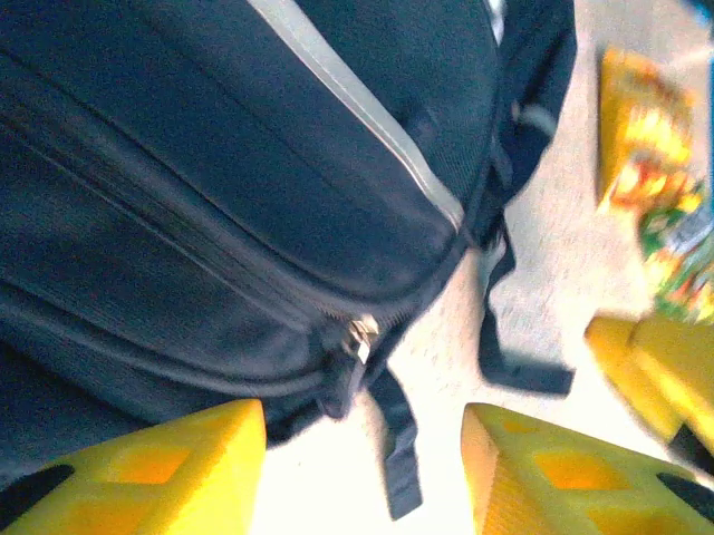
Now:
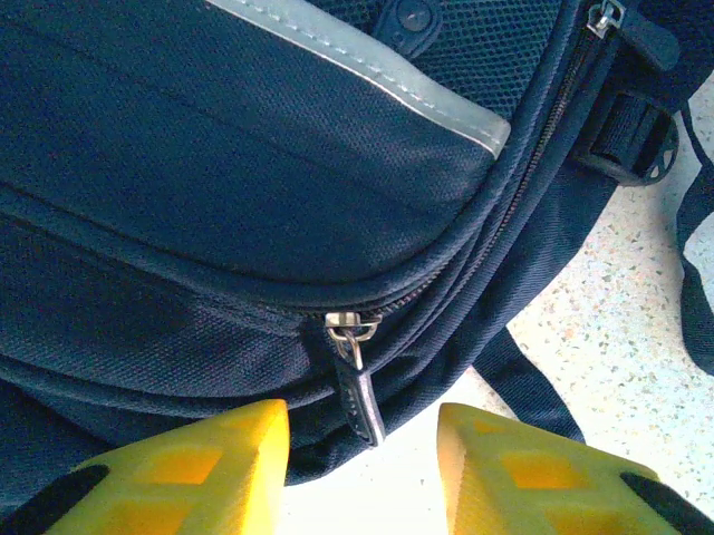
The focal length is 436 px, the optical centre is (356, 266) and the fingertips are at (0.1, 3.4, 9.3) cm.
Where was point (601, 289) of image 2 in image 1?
[437, 321]
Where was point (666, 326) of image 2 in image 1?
[469, 350]
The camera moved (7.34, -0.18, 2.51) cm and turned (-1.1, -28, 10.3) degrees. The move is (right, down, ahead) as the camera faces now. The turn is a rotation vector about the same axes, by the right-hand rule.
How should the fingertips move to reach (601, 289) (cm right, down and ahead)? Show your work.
In image 1: (437, 321)
Lens distortion: small
With the camera's turn undone = (437, 321) rotated by (1.1, 28, -10.3) degrees = (713, 283)
Disparity in x = 713 - 601 = 112 px
Pixels from centre = 713 - 356 = 357 px
Depth = (focal length * move right - pixels from centre * move ahead) / disparity = (436 * 7.34 - 357 * 2.51) / 112 = (3200.24 - 896.07) / 112 = 2304.17 / 112 = 20.6 cm
Right of the camera = (x - centre x) * depth / focal length = (601 - 356) * 20.6 / 436 = 11.6 cm
Down from the camera = (y - centre y) * depth / focal length = (289 - 266) * 20.6 / 436 = 1.1 cm
From the fingertips = (right, down, depth) - fingertips = (11.6, 1.1, 20.6) - (0.1, 3.4, 9.3) = (11.5, -2.3, 11.3) cm
Would closing now pinch that exact spot? no
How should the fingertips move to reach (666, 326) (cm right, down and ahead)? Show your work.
In image 1: (469, 350)
Lens distortion: small
With the camera's turn undone = (469, 350) rotated by (1.1, 28, -10.3) degrees = (773, 315)
Disparity in x = 773 - 666 = 107 px
Pixels from centre = 773 - 356 = 417 px
Depth = (focal length * move right - pixels from centre * move ahead) / disparity = (436 * 7.34 - 417 * 2.51) / 107 = (3200.24 - 1046.67) / 107 = 2153.57 / 107 = 20.1 cm
Right of the camera: about 14.5 cm
Down from the camera: about 2.8 cm
From the fingertips = (right, down, depth) - fingertips = (14.5, 2.8, 20.1) - (0.1, 3.4, 9.3) = (14.4, -0.6, 10.8) cm
Would closing now pinch that exact spot? no
